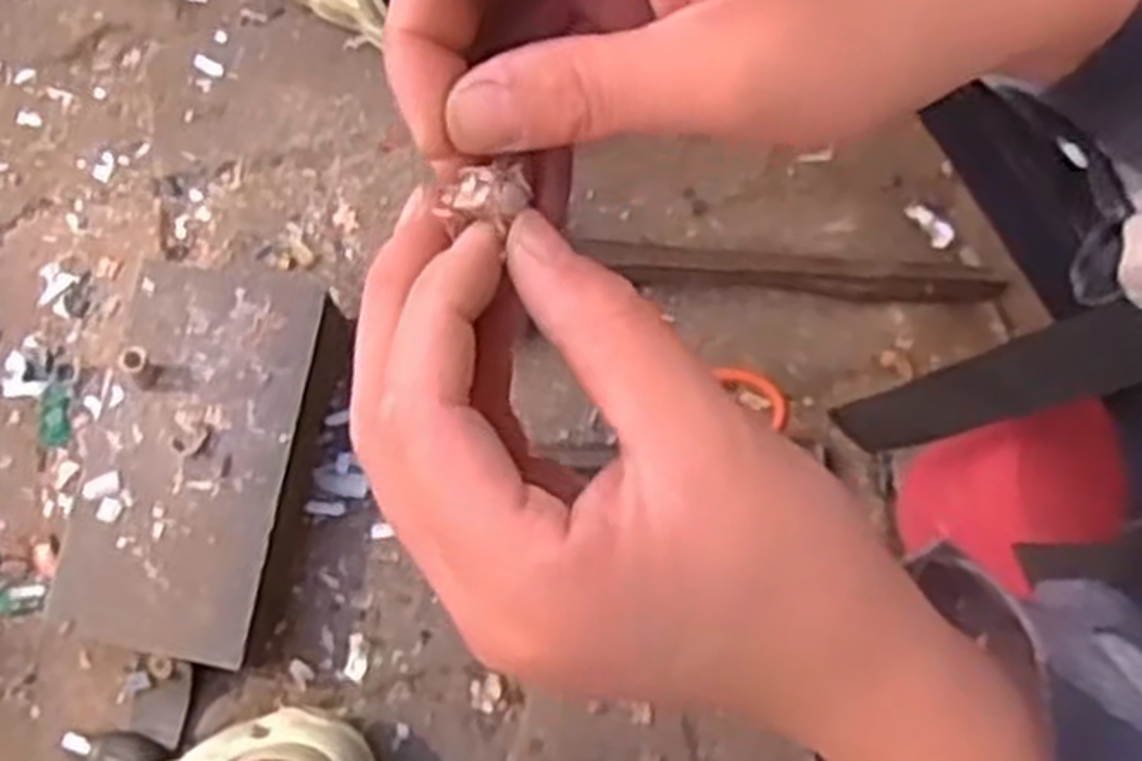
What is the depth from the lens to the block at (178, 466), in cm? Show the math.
Edge pixels: (245, 269), (142, 654)
True size across the line of sight ≈ 24.1 cm
Apparent size = √((245 - 142)² + (654 - 269)²) = 399 px
Focal length ≈ 1250 px
Distance = focal length · true size / apparent size = 1250 · 24.1 / 399 = 75.5 cm
